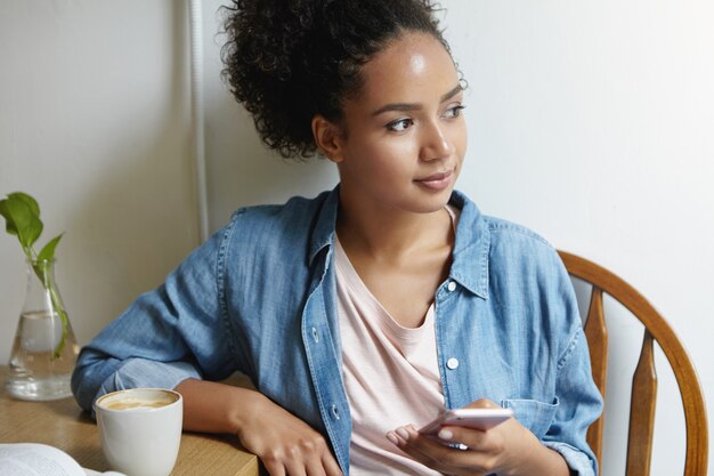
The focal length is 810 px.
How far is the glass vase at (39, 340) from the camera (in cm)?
127.5
